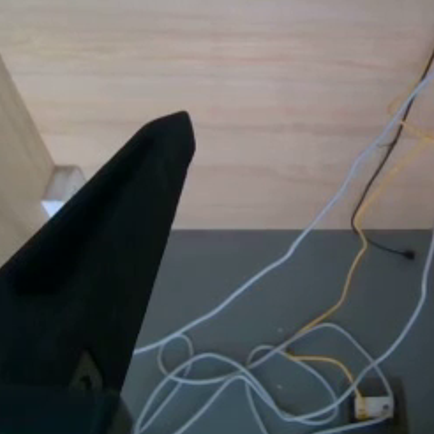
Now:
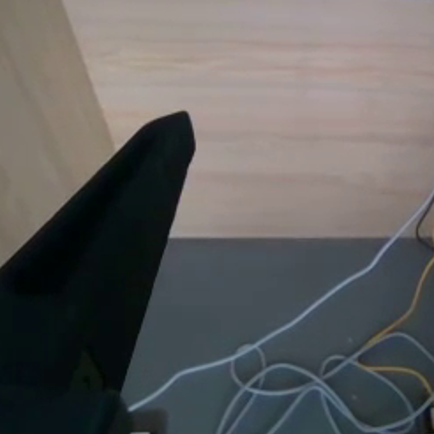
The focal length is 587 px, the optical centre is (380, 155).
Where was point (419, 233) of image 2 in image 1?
[353, 225]
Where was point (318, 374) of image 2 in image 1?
[244, 364]
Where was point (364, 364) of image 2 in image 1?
[291, 353]
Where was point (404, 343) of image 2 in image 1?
[334, 333]
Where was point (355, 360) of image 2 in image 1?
[282, 350]
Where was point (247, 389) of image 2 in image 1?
[172, 377]
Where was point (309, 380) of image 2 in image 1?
[234, 369]
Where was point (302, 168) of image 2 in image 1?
[230, 158]
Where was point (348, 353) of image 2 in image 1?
[276, 343]
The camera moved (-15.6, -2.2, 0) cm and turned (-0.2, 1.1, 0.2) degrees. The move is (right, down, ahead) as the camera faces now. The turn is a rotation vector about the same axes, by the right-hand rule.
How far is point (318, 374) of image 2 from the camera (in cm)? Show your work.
In image 1: (244, 364)
Lens distortion: small
Corrected for the turn = (244, 364) rotated by (0.2, -1.1, -0.2) degrees = (233, 363)
Shift in x = 233 - 318 = -85 px
Pixels from centre = 233 - 380 = -147 px
Depth = (focal length · move right - pixels from centre · move ahead) / shift = (587 · (-15.6) - (-147) · 0) / (-85) = (-9157.2 - 0) / (-85) = -9157.2 / (-85) = 107.7 cm
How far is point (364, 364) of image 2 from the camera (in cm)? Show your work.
In image 1: (291, 353)
Lens distortion: small
Corrected for the turn = (291, 353) rotated by (0.2, -1.1, -0.2) degrees = (280, 352)
Shift in x = 280 - 364 = -84 px
Pixels from centre = 280 - 380 = -100 px
Depth = (focal length · move right - pixels from centre · move ahead) / shift = (587 · (-15.6) - (-100) · 0) / (-84) = (-9157.2 - 0) / (-84) = -9157.2 / (-84) = 109.0 cm
